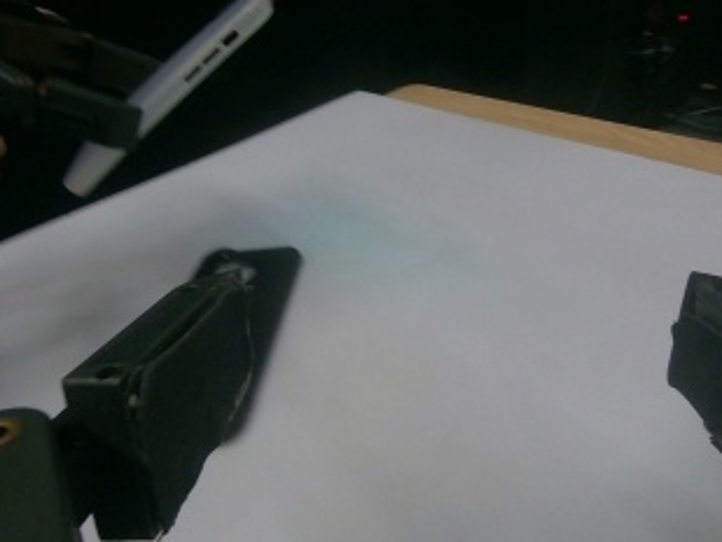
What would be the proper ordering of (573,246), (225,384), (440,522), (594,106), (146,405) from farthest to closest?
1. (594,106)
2. (573,246)
3. (440,522)
4. (225,384)
5. (146,405)

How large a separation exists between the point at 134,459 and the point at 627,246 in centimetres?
33.4

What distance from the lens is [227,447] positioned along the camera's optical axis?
0.871 ft

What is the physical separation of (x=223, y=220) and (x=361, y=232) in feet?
0.440

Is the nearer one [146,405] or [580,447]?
[146,405]

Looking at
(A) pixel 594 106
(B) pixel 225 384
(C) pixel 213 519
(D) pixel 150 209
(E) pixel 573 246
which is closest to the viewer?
(B) pixel 225 384

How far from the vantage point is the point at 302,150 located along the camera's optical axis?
0.548 meters

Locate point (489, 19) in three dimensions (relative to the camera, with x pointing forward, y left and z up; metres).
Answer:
(1.430, -0.372, 0.726)

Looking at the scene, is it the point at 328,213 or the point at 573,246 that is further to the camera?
the point at 328,213

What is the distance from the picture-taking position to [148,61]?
0.313 meters

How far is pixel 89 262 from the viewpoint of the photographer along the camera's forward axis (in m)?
0.441

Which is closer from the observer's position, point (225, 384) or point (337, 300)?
point (225, 384)

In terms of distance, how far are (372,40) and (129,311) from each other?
4.199 feet

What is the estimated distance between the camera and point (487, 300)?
0.311m

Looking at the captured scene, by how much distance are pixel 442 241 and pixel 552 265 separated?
82mm

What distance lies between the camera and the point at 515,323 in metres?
0.291

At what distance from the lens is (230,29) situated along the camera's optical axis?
249mm

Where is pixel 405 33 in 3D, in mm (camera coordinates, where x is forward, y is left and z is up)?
(1516, -136, 714)

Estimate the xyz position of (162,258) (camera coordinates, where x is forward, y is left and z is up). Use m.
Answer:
(0.426, 0.160, 0.010)

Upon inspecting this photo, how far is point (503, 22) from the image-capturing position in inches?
55.63

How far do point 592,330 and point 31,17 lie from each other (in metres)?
0.352

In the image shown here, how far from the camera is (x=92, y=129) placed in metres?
0.245

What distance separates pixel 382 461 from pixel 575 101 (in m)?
1.510
